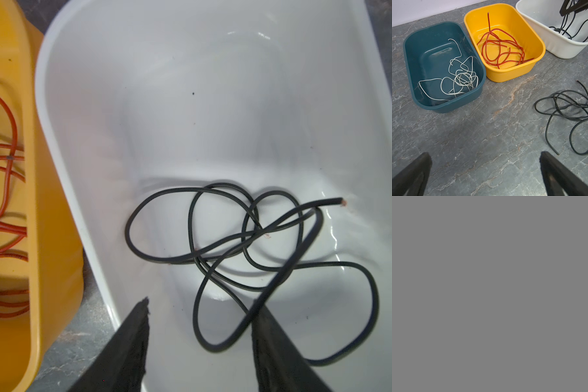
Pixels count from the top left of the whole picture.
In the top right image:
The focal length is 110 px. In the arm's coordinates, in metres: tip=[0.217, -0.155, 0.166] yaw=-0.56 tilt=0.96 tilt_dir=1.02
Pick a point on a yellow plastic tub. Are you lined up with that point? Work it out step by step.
Yellow plastic tub: at (510, 74)
Spot straight below the gripper: (483, 160)
Error right in the image ≈ 0.072 m
Error up in the image ≈ 0.174 m
Image right, in the arm's axes = (cos(yaw), sin(yaw)) = (cos(-0.56), sin(-0.56)) = (0.847, -0.531)
Image up, in the arm's axes = (-sin(yaw), cos(yaw)) = (0.531, 0.847)
Move = error right × image right + error up × image up = 0.072 × (0.847, -0.531) + 0.174 × (0.531, 0.847) = (0.153, 0.109) m
New position = tip + move = (0.217, -0.155) + (0.153, 0.109) = (0.370, -0.046) m
Length of the move = √(0.153² + 0.109²) = 0.188 m
Lined up (within 0.02 m)? 0.188 ≥ 0.02, so no
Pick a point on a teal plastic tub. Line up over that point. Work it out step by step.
Teal plastic tub: at (453, 104)
Spot straight below the gripper: (483, 160)
Error right in the image ≈ -0.064 m
Error up in the image ≈ 0.099 m
Image right, in the arm's axes = (cos(yaw), sin(yaw)) = (cos(-0.56), sin(-0.56)) = (0.847, -0.531)
Image up, in the arm's axes = (-sin(yaw), cos(yaw)) = (0.531, 0.847)
Move = error right × image right + error up × image up = -0.064 × (0.847, -0.531) + 0.099 × (0.531, 0.847) = (-0.002, 0.118) m
New position = tip + move = (0.217, -0.155) + (-0.002, 0.118) = (0.215, -0.037) m
Length of the move = √((-0.002)² + 0.118²) = 0.118 m
Already lined up (within 0.02 m)? 0.118 ≥ 0.02, so no
